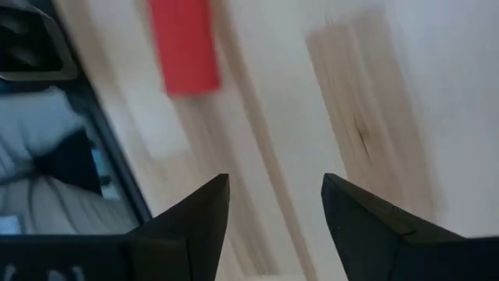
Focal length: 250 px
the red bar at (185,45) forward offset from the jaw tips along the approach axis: 4.1 cm
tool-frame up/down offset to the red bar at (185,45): Up 5.7 cm
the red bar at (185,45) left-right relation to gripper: Left
